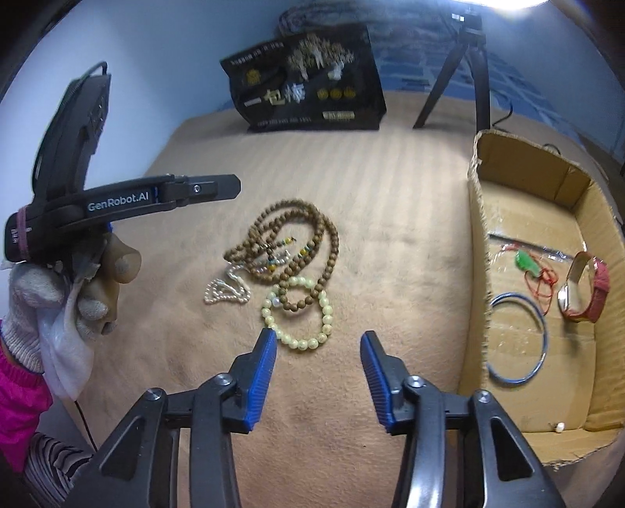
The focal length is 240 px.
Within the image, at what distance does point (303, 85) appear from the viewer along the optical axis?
0.893 feet

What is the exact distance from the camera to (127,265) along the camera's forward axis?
0.420ft

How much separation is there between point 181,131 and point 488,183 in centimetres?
66.0

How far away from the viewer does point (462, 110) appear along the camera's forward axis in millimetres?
279

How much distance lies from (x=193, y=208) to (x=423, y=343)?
32.2cm

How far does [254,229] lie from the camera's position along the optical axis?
0.788 ft

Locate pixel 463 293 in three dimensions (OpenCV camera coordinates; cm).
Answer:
(11.7, 1.7, 16.2)

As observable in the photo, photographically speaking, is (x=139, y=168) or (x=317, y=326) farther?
(x=139, y=168)

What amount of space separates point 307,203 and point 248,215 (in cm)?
7.3

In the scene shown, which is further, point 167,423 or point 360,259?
point 360,259

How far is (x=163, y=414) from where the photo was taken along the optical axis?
57mm

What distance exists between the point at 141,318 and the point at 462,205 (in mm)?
385

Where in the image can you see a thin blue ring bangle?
[545, 344]

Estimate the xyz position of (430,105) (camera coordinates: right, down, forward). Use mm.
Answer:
(157, -224, 240)

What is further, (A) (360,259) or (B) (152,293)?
(B) (152,293)

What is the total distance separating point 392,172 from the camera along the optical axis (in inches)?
9.49

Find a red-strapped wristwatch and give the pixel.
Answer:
(586, 289)

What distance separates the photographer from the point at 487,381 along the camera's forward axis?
121 millimetres

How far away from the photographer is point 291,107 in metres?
0.31
